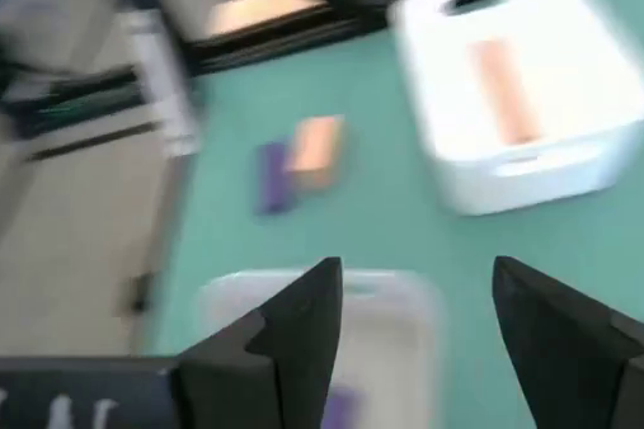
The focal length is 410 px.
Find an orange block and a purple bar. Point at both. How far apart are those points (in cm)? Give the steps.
Orange block: pixel (314, 150), depth: about 35.0 cm
Purple bar: pixel (275, 183), depth: about 36.0 cm
Offset in the image plane: about 4.5 cm
Depth offset = 36.0 - 35.0 = 1.0 cm
Total distance = sqrt(offset in the image plane^2 + depth offset^2) = sqrt(4.5^2 + 1.0^2) = 4.6 cm
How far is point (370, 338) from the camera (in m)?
0.278
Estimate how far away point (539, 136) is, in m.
0.329
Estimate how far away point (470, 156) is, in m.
0.247
